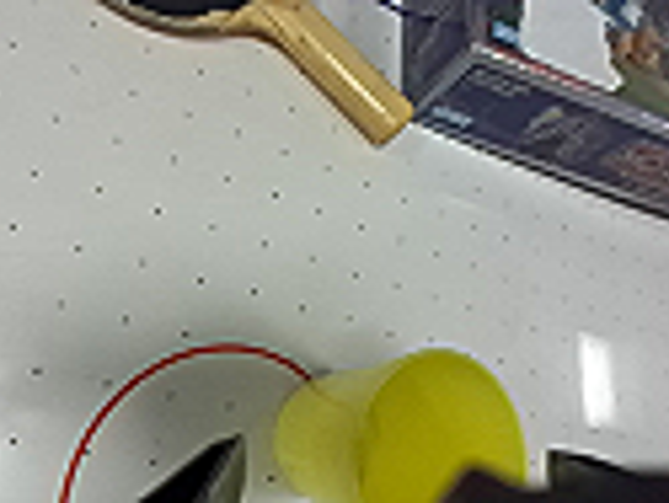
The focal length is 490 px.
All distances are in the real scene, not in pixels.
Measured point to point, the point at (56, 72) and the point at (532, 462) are 0.305 m apart.
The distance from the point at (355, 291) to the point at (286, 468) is 0.090 m.
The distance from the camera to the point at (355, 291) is 0.248 m.
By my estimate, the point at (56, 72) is 0.207 m from the camera.
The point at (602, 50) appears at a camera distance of 0.274 m.
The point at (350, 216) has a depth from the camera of 0.257 m.
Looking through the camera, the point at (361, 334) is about 0.243 m away.
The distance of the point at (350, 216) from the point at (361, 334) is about 0.062 m.
